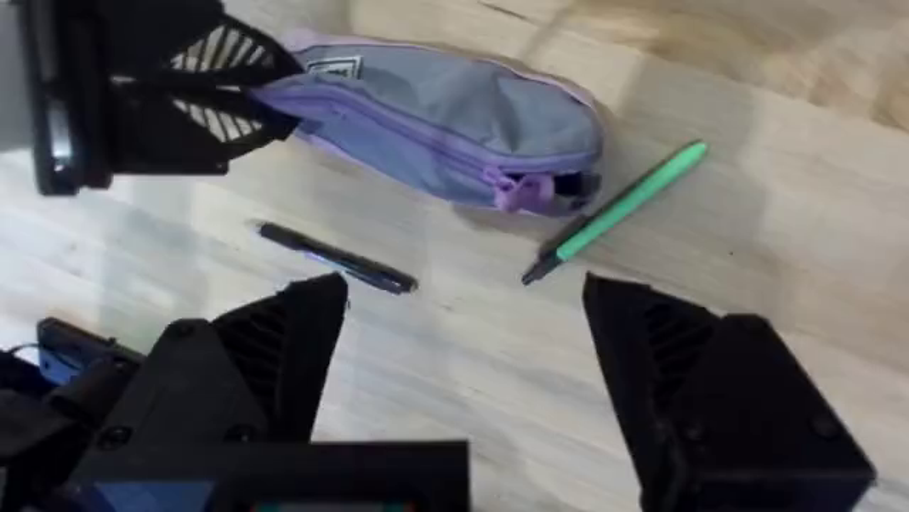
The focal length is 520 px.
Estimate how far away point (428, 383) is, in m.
0.429
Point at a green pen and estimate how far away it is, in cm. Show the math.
Pixel: (686, 157)
Edges: (521, 281), (705, 143)
Size in the image = sqrt((705 - 521)**2 + (281 - 143)**2) = 230 px
Physical size ~ 14.7 cm
Depth = focal length * physical size / size in the image = 520 * 14.7 / 230 = 33.2 cm
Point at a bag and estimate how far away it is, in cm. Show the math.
Pixel: (472, 128)
Edges: (412, 185), (450, 52)
Size in the image = sqrt((450 - 412)**2 + (185 - 52)**2) = 138 px
Physical size ~ 7.9 cm
Depth = focal length * physical size / size in the image = 520 * 7.9 / 138 = 29.8 cm
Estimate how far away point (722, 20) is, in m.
0.292
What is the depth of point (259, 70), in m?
0.278
